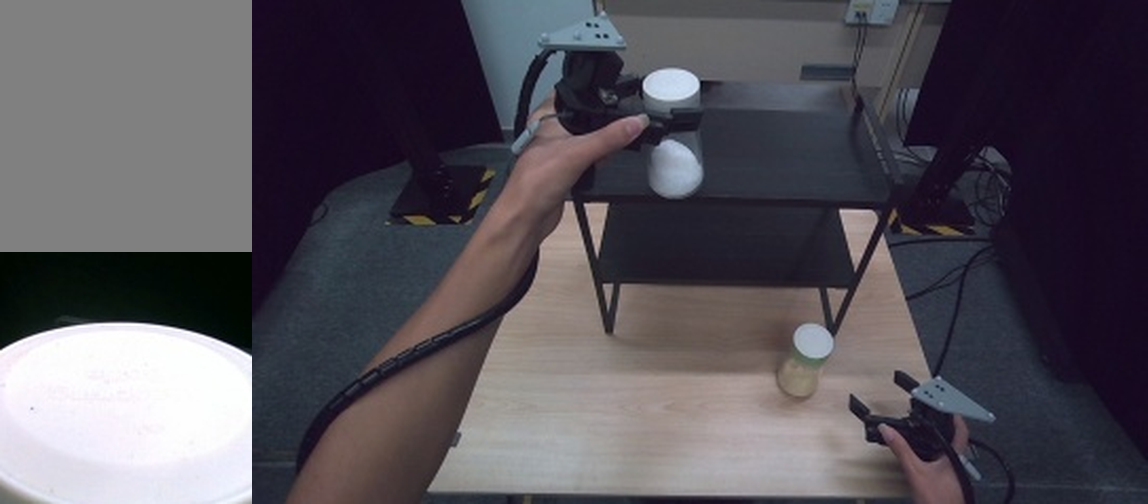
<question>Which is nearer in depth, the lid at (129,426) or the surface at (83,333)?</question>
<answer>The lid at (129,426) is closer.</answer>
<question>Which is nearer in depth, the surface at (4,452) or the surface at (172,354)?</question>
<answer>The surface at (4,452) is closer.</answer>
<question>Judge whether the surface at (51,418) lies more than 3 centimetres away from the camera. (Y/N)</question>
<answer>Y</answer>
